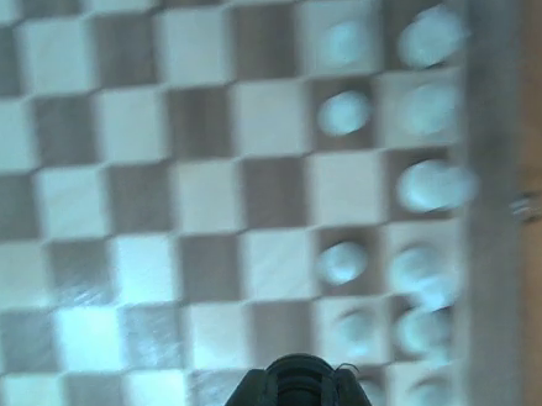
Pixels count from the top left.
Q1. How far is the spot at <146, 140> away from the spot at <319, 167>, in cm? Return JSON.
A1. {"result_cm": 7.3}

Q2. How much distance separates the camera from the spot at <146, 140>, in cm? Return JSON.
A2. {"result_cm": 20.7}

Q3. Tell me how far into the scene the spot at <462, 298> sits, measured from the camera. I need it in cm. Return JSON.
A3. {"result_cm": 19.9}

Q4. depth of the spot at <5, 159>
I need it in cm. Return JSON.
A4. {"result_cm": 21.4}

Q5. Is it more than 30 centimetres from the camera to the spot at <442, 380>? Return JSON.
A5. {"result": false}

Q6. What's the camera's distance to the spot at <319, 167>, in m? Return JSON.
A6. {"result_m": 0.200}

